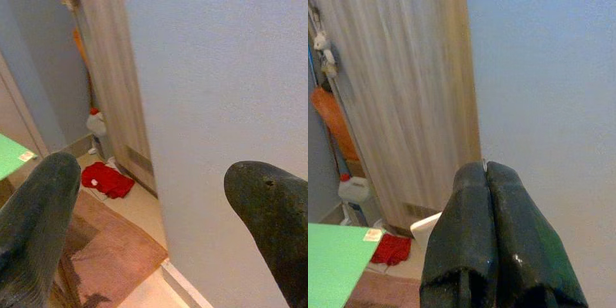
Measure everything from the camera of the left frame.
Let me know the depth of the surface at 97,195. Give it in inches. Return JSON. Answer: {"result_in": 43.3}
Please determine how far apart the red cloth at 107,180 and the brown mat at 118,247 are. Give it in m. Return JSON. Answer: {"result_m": 0.307}
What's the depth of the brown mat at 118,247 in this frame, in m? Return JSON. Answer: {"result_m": 0.898}
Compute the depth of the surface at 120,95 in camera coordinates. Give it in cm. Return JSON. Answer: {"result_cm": 83.1}
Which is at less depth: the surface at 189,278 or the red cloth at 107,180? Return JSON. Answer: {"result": "surface at 189,278"}
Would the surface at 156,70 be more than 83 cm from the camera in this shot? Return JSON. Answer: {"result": false}
